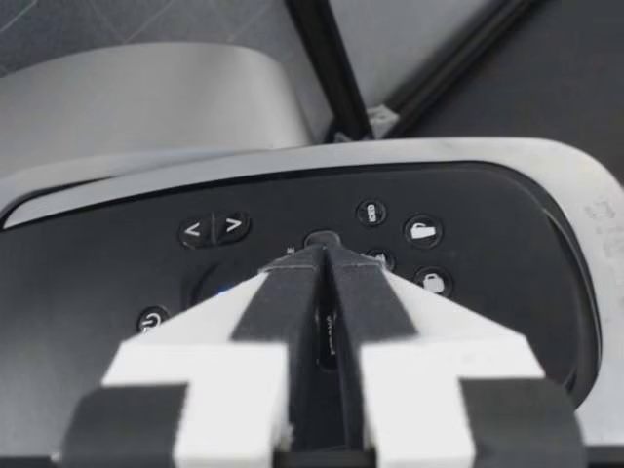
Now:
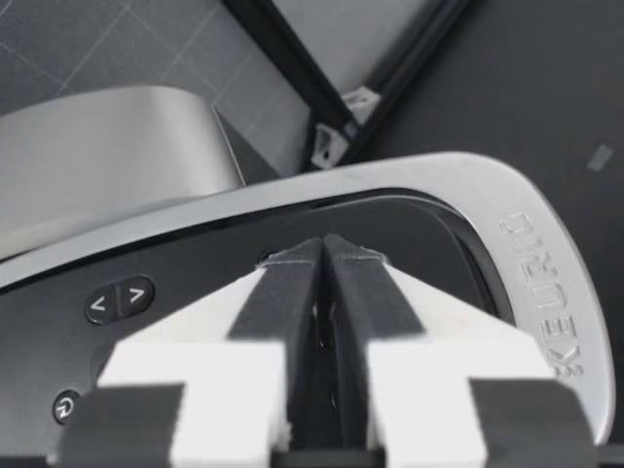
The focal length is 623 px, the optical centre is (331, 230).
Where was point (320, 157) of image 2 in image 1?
hidden
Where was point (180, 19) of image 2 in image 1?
[242, 2]
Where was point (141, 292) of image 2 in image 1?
[239, 222]
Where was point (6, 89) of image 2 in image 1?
[72, 34]
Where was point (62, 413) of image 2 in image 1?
[147, 328]
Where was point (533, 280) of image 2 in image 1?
[615, 258]
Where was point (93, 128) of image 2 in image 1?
[181, 75]
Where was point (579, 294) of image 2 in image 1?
out of view
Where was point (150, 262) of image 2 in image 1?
[247, 198]
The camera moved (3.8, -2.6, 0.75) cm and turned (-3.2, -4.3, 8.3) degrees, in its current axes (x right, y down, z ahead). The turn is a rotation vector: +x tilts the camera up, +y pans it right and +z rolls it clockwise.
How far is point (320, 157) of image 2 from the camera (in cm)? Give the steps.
Same point in image 1: hidden, so can't triangulate
Depth by eye ≈ 49.2 cm
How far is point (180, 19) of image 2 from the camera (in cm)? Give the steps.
Same point in image 1: (242, 2)
Lens distortion: small
Corrected for the turn = (242, 2) rotated by (3.2, 4.3, -8.3) degrees = (253, -24)
Disparity in x = 253 − 180 = 73 px
Pixels from centre = 253 − 331 = -78 px
Depth = (focal length × move right − pixels from centre × move ahead) ÷ disparity = (623 × 3.8 − (-78) × 0.75) ÷ 73 = (2367.4 − (-58.5)) ÷ 73 = 2425.9 ÷ 73 = 33.2 cm
